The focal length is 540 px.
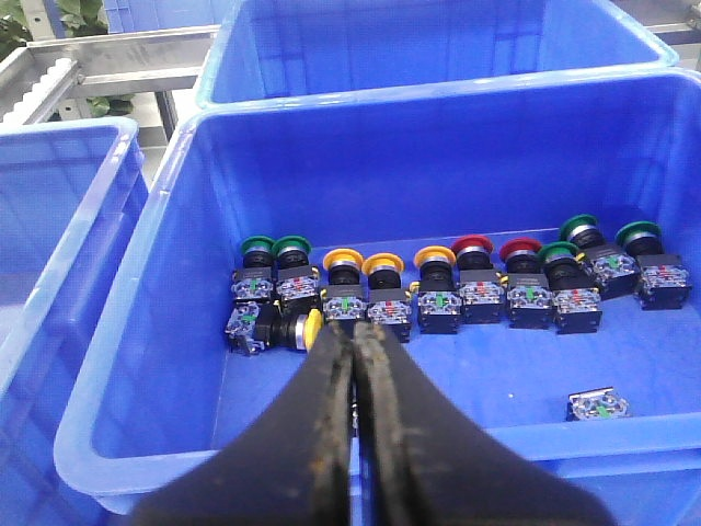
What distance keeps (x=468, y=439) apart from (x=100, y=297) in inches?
12.67

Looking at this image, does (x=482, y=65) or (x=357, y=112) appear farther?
(x=482, y=65)

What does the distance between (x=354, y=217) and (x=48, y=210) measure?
11.09 inches

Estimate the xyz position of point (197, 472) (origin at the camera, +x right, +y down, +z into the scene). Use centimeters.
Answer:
(-1.9, 2.9, 6.7)

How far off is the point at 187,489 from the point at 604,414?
36.6cm

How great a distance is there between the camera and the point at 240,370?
43.9 cm

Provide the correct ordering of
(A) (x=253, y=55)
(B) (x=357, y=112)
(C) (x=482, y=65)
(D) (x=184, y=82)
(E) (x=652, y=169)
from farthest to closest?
(D) (x=184, y=82), (C) (x=482, y=65), (A) (x=253, y=55), (E) (x=652, y=169), (B) (x=357, y=112)

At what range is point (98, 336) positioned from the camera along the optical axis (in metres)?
0.27

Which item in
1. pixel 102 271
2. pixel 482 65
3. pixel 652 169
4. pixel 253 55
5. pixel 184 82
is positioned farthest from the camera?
pixel 184 82

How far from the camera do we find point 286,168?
483 mm

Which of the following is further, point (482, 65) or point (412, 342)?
point (482, 65)

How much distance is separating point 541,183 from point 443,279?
5.46 inches

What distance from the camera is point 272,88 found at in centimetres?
76.1

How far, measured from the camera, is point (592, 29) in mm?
601

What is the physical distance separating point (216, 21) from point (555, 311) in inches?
43.14

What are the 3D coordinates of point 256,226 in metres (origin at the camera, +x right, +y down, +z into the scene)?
(-0.092, -0.012, 0.523)

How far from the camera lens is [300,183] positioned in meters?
0.49

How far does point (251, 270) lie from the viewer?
48.6cm

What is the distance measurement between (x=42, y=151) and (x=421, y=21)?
0.49 metres

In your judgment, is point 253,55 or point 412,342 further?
point 253,55

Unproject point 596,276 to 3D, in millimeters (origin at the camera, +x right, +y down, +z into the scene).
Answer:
(210, 33, 464)

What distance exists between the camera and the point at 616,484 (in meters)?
0.26

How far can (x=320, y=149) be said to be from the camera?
472 mm
